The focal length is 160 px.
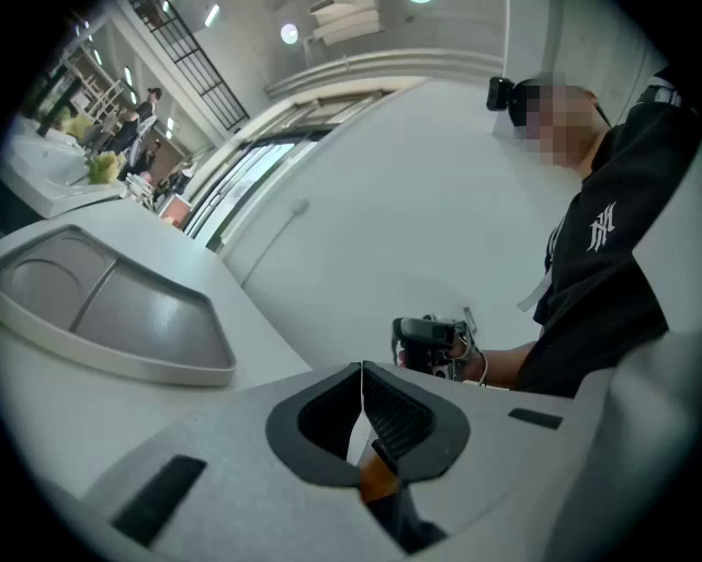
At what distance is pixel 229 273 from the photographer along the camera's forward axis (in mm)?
731

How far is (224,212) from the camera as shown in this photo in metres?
1.633

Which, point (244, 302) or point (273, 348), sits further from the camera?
point (244, 302)

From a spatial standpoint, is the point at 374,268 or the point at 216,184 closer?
the point at 374,268

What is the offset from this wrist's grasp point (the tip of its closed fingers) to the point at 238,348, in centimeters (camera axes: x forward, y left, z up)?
(19.8, 26.5, -9.7)

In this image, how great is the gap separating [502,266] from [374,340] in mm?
592

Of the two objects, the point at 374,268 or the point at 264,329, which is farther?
the point at 374,268

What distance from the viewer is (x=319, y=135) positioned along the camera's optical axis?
5.526 feet

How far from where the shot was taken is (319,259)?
0.715 m

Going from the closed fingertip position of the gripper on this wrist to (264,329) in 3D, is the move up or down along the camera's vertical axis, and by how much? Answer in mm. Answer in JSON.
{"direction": "down", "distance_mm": 104}

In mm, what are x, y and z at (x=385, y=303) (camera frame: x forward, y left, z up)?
(597, -113, -85)

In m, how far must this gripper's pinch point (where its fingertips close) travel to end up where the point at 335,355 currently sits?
0.512

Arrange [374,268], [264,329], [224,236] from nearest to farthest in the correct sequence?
[264,329], [374,268], [224,236]

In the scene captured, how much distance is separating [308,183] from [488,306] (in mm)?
1103

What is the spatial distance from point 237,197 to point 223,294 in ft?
6.217

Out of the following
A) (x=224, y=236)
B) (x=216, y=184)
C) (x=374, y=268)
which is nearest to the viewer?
(x=374, y=268)

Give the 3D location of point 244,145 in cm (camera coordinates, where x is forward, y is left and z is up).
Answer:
(227.3, 210.0, 256.7)

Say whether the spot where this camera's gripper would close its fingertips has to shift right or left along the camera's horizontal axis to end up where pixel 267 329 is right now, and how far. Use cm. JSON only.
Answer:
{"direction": "left", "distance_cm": 29.1}

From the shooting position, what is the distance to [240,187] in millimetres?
1731

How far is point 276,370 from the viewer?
340 millimetres

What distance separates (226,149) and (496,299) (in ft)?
14.320

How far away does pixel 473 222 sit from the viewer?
0.615 metres

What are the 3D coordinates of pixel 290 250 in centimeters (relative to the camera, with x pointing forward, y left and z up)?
(76.5, 31.3, 14.4)

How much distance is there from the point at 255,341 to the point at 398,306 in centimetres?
47.0

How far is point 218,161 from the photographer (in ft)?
7.390

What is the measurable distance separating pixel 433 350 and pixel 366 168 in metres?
0.973

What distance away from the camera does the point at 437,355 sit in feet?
0.760
